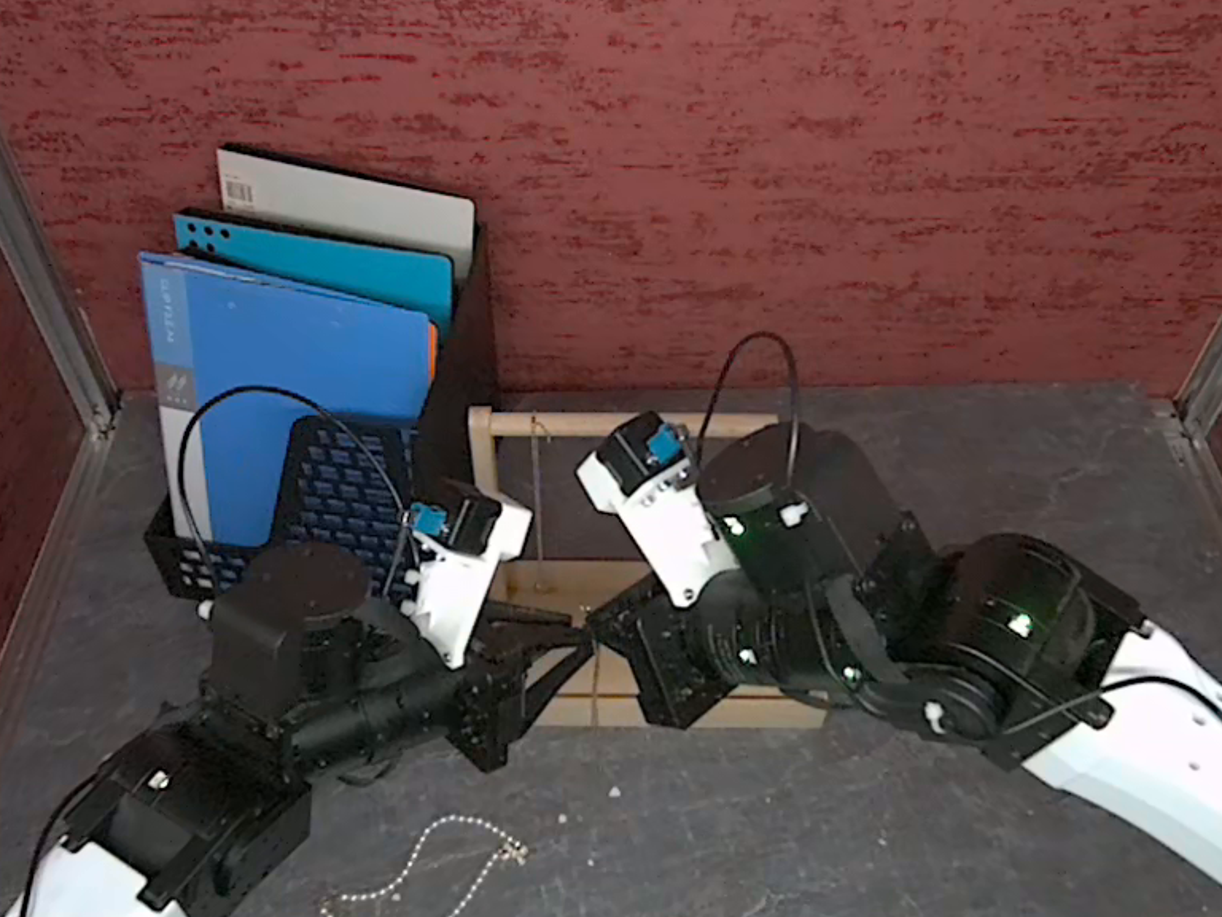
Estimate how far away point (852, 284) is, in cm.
116.6
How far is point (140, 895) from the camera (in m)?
0.479
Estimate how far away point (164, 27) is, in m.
0.945
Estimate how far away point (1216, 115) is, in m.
1.014
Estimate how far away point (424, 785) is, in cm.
94.5
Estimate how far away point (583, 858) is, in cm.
91.3
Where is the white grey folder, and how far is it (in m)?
(258, 188), 1.013 m
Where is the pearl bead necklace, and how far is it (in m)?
(517, 850), 0.913 m
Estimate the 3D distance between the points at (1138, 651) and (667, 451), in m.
0.222
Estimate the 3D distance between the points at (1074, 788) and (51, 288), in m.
1.039
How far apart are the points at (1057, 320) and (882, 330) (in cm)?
18.1
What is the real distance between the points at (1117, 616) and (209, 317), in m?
0.723
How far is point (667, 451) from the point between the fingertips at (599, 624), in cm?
14.8
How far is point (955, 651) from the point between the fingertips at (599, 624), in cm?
26.5
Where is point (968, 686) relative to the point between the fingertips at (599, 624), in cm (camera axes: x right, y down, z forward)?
14.0, 0.1, -22.7
